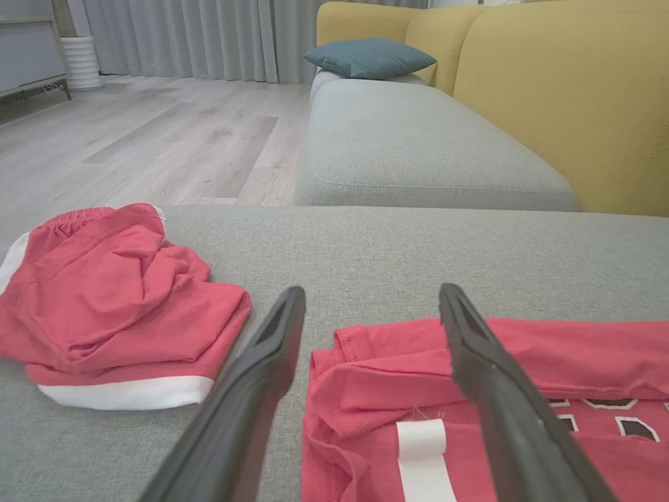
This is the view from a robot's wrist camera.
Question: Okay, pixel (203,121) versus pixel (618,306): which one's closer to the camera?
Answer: pixel (618,306)

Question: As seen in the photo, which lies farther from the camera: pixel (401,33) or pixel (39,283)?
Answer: pixel (401,33)

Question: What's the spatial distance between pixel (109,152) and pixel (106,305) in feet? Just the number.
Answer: 5.8

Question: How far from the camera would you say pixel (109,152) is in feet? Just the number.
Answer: 5.5

